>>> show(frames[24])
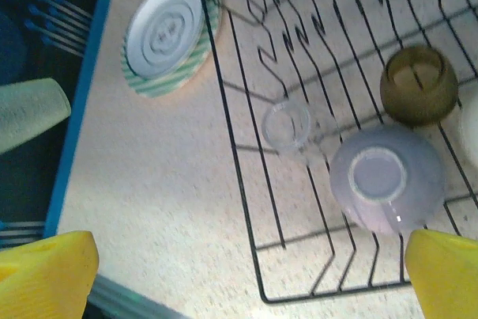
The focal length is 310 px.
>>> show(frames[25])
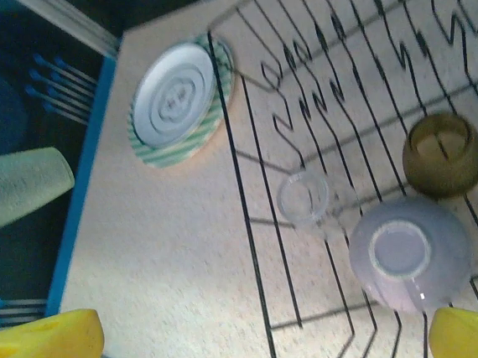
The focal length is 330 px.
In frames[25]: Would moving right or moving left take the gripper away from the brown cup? Left.
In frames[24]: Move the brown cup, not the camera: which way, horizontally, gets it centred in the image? Left.
